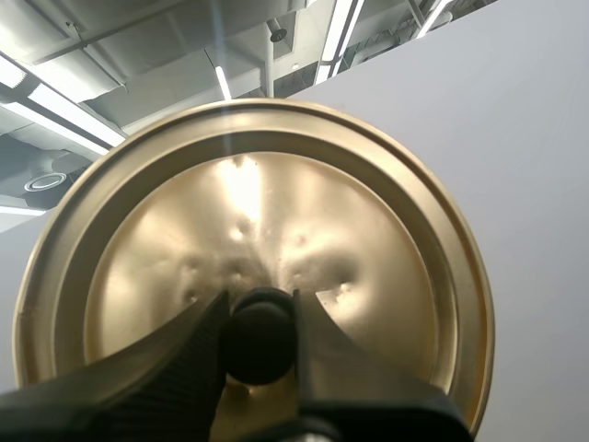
What's the distance from my viewpoint to the spot at pixel x=536, y=309 in inches? Roughly is fine. Write numbers in words.
Answer: Eleven inches
Depth of the spot at pixel x=538, y=429 from the viewer in inches? Roughly is fine. Write numbers in words.
Answer: Eleven inches
The spot at pixel x=493, y=178 is how far from the camera in inches? Roughly is fine. Write numbers in words.
Answer: Twelve inches
How far apart, point to point, are the spot at pixel x=548, y=50 and the spot at pixel x=493, y=178 in inches? Roughly is fine. Write numbers in words.
Answer: Five inches
Tell me the distance between the camera and the spot at pixel x=538, y=361. Answer in inches. Roughly is fine. Write numbers in words.
Answer: Eleven inches
